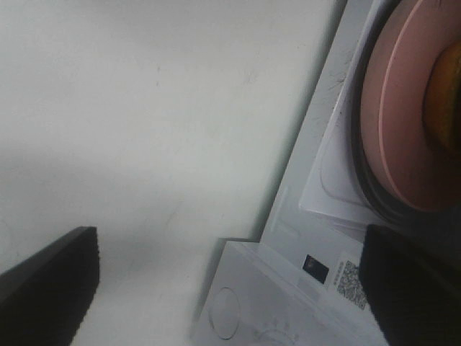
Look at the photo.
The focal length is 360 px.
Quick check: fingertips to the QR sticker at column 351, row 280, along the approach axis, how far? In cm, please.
Something like 6cm.
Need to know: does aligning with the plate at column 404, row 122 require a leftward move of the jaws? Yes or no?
No
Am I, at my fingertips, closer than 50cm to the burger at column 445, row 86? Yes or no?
Yes
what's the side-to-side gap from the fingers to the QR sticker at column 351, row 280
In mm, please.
Just about 68mm right.
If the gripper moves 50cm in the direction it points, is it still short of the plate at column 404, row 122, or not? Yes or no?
No
